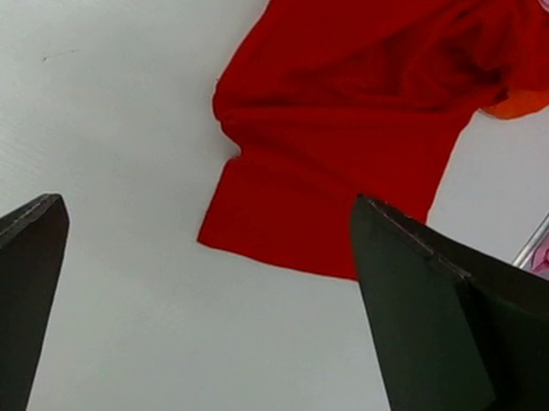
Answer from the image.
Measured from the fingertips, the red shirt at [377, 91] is twenty-five centimetres away.
